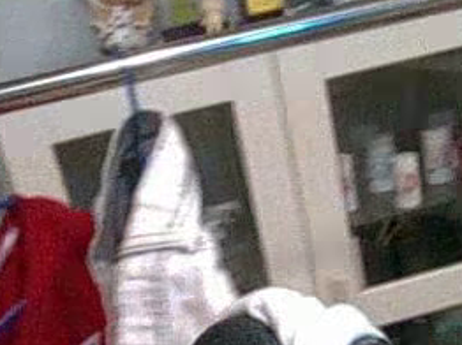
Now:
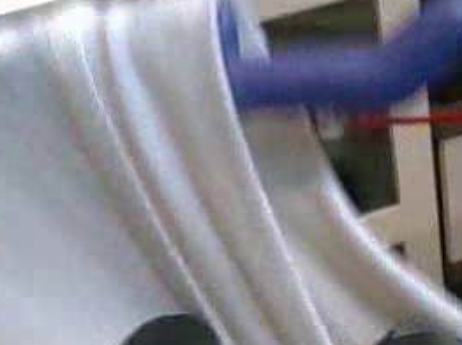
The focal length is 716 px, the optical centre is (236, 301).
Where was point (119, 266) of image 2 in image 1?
hidden
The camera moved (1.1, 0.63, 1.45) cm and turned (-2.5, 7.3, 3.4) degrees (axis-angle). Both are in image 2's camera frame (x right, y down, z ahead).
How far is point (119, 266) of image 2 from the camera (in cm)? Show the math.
Same point in image 1: hidden, so can't triangulate
Depth by eye ≈ 11.0 cm
